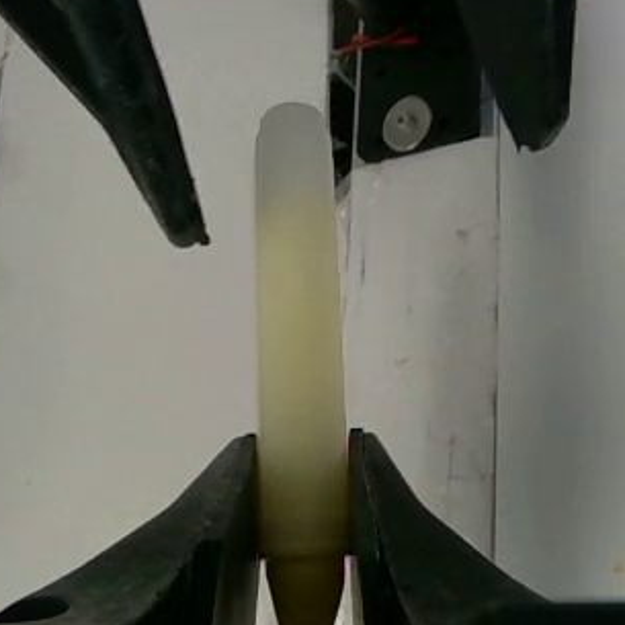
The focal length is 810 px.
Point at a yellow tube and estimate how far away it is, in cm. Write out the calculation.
Pixel: (302, 380)
Edge pixels: (260, 416), (346, 413)
Size in pixels = √((346 − 260)² + (416 − 413)²) = 86 px
True size ≈ 1.4 cm
Depth = focal length × true size / size in pixels = 810 × 1.4 / 86 = 13.2 cm
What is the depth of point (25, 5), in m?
0.146
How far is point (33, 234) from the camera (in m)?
0.659
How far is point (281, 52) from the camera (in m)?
0.504
